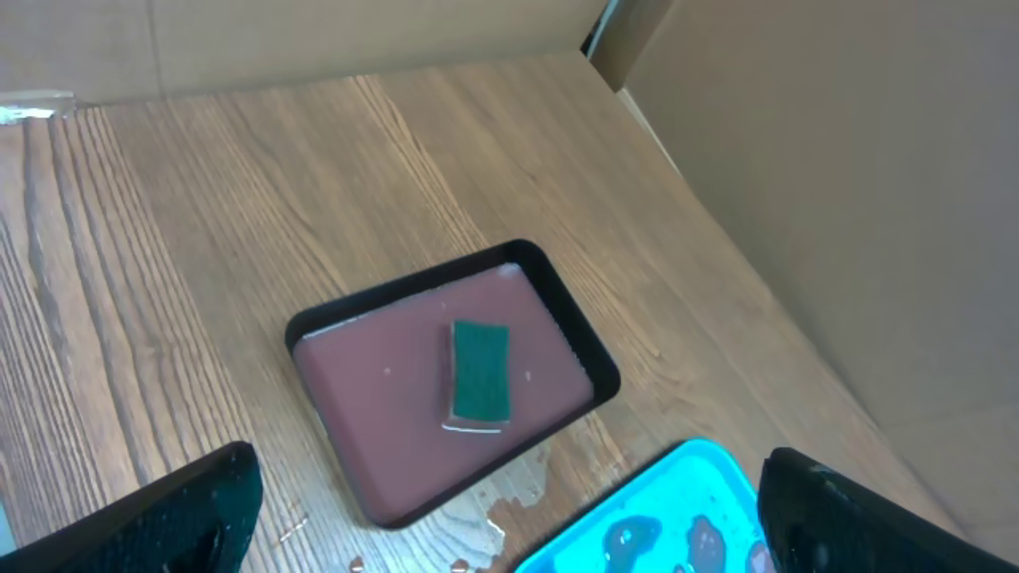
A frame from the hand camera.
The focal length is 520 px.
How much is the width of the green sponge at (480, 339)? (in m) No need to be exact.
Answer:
0.05
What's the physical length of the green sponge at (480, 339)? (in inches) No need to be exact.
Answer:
3
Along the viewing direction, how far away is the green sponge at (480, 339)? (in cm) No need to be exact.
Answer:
48
